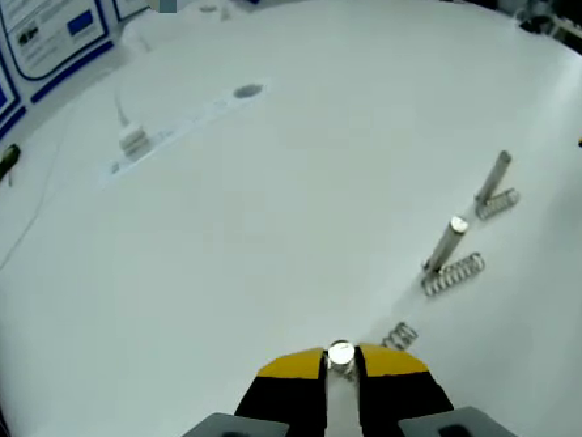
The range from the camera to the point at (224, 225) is 23.1 cm.
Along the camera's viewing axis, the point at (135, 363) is 17.0 cm out.
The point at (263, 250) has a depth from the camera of 21.2 cm.
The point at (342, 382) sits 14.8 cm from the camera.
